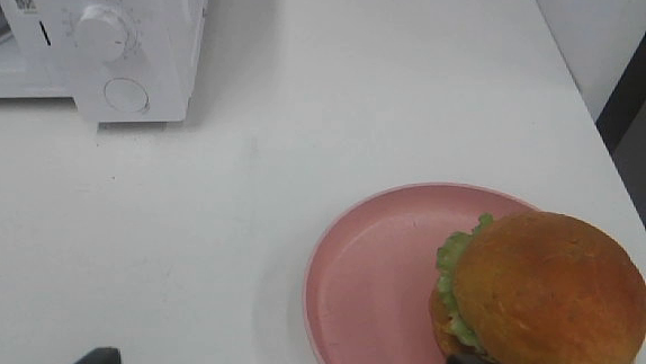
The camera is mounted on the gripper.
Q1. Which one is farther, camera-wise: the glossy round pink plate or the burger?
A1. the glossy round pink plate

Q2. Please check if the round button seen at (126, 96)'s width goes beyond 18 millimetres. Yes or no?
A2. yes

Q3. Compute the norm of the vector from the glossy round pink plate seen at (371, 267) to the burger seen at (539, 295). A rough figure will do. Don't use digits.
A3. one hundred thirty-six millimetres

